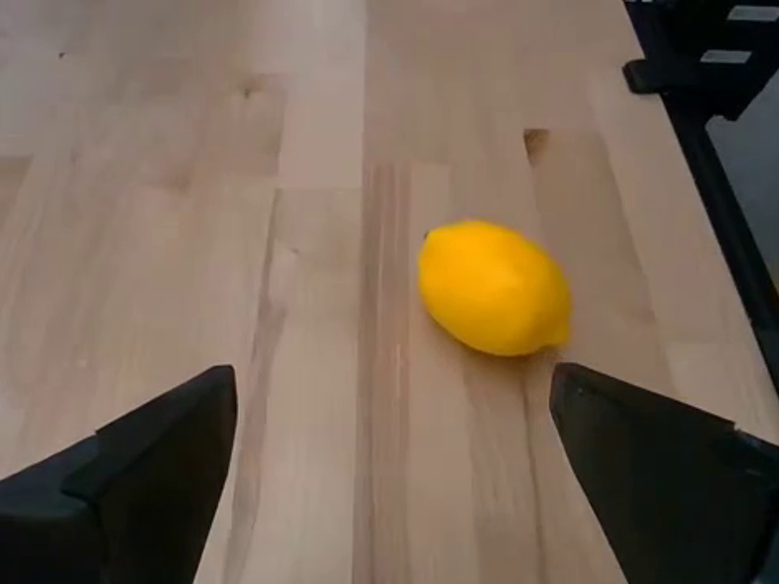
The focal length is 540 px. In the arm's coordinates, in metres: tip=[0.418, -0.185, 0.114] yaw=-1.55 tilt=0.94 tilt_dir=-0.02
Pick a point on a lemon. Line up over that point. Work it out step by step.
Lemon: pixel (493, 288)
Going straight down, the gripper lands at: (353, 519)
Gap right in the image ≈ 0.053 m
Gap up in the image ≈ 0.075 m
Image right, in the arm's axes = (cos(yaw), sin(yaw)) = (cos(-1.55), sin(-1.55)) = (0.021, -1.000)
Image up, in the arm's axes = (-sin(yaw), cos(yaw)) = (1.000, 0.021)
Move = gap right × image right + gap up × image up = 0.053 × (0.021, -1.000) + 0.075 × (1.000, 0.021) = (0.076, -0.051) m
Goal = tip + move = (0.418, -0.185) + (0.076, -0.051) = (0.494, -0.236) m
Length of the move = √(0.076² + (-0.051)²) = 0.092 m
Lined up already (within 0.02 m)? 0.092 ≥ 0.02, so no
